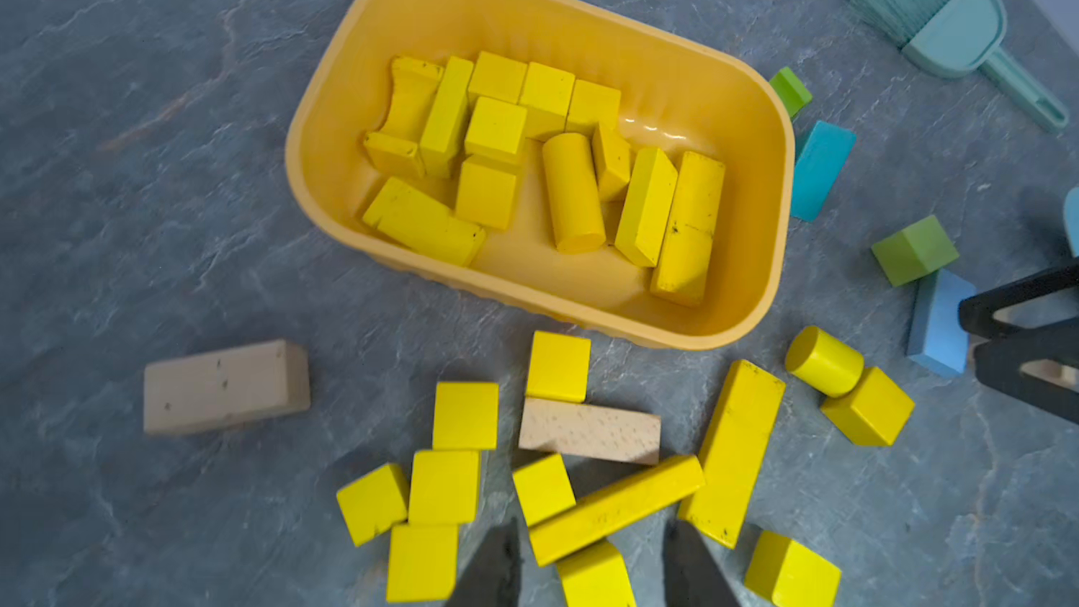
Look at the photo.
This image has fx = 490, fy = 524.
Prompt: A guess about which side of the cylinder at (571, 183) the yellow block at (749, 399) is on turned out incorrect. Which side was guessed, left or right?
A: left
B: right
Response: A

Prompt: If you crop this photo from the top edge downward, is the cylinder at (571, 183) the last of the two to be cut away, compared with the yellow block at (749, 399)?
A: yes
B: no
Response: B

Prompt: If a robot asked for the item further left, in the camera's view, chose wrongly, which did it take, the cylinder at (571, 183) or the yellow block at (749, 399)?
A: the cylinder
B: the yellow block
Response: B

